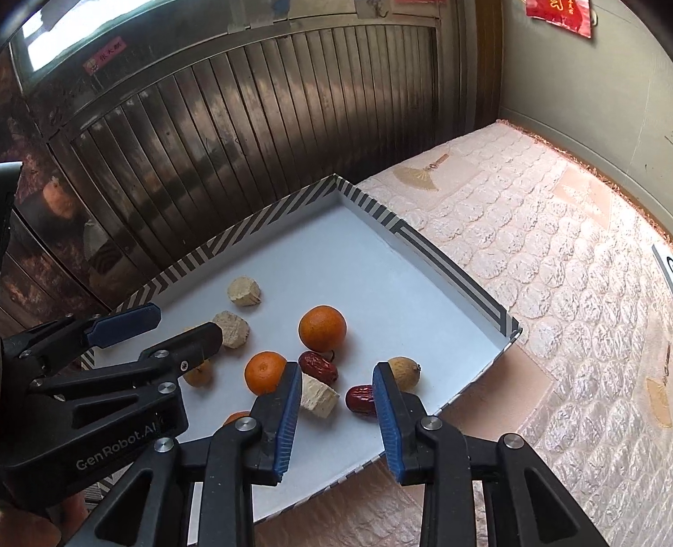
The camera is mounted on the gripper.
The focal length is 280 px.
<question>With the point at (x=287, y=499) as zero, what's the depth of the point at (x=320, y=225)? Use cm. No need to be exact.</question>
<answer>15 centimeters</answer>
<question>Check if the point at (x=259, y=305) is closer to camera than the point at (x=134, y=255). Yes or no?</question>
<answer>yes</answer>
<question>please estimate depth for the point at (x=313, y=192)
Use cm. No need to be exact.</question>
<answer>27 centimeters</answer>
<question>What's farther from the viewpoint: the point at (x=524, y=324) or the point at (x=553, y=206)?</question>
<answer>the point at (x=553, y=206)</answer>
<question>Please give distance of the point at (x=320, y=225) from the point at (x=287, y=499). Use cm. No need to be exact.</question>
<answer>24 centimeters</answer>
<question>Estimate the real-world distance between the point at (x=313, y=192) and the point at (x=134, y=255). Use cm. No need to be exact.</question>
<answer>24 centimeters</answer>
